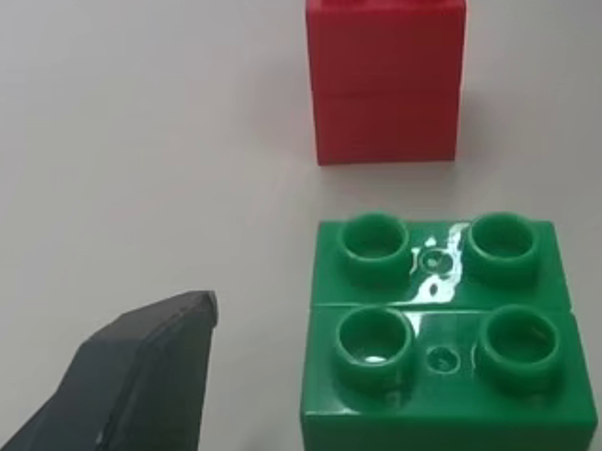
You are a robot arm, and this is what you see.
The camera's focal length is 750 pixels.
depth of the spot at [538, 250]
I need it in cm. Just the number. 8.9
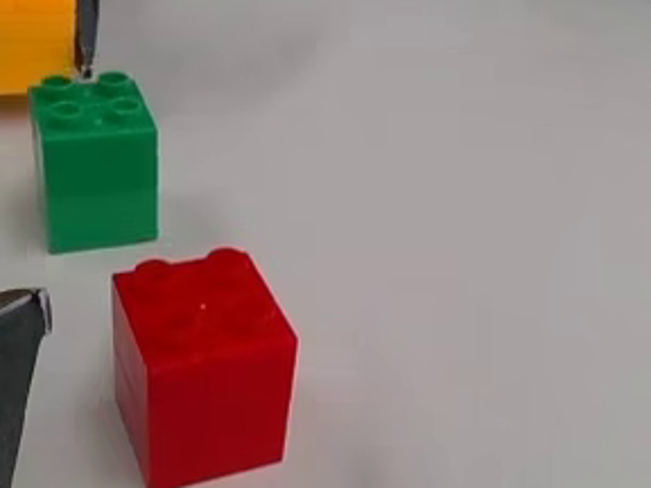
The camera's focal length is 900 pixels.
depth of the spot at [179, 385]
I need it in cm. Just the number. 17.7
